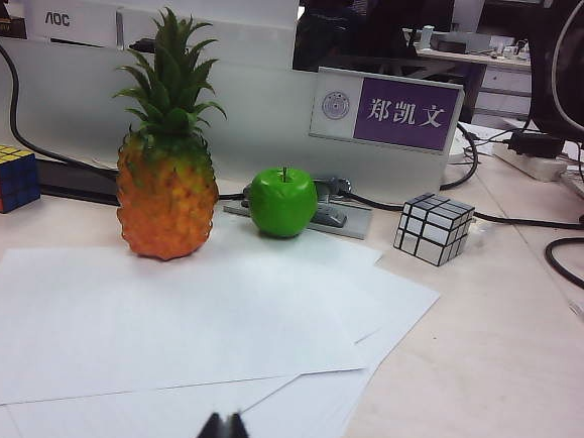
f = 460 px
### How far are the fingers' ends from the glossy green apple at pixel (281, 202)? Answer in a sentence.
Distance from the claw tips to the glossy green apple at pixel (281, 202) is estimated at 40.6 centimetres.

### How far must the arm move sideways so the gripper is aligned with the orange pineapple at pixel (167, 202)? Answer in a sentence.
With respect to the gripper tips, the lateral displacement of the orange pineapple at pixel (167, 202) is 9.0 centimetres to the left.

